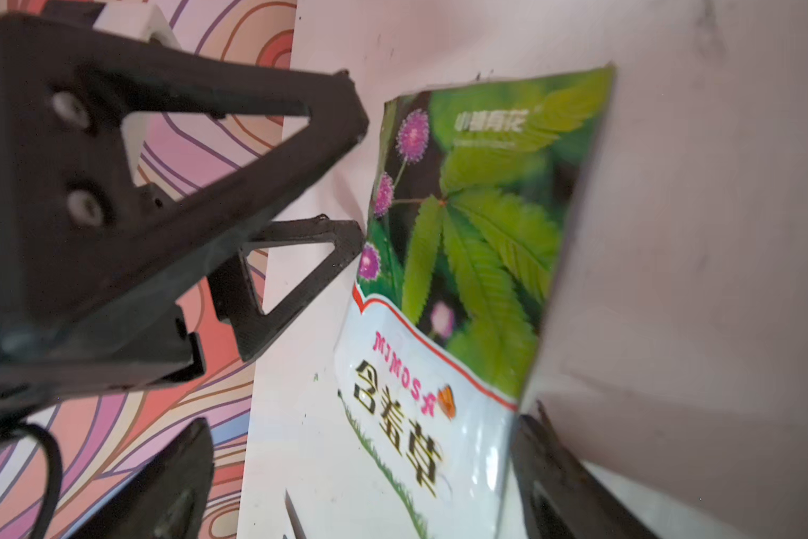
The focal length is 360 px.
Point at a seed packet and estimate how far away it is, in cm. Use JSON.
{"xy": [484, 148], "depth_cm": 12.0}
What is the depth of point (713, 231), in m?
0.068
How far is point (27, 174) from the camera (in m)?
0.065
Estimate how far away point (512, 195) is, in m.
0.109
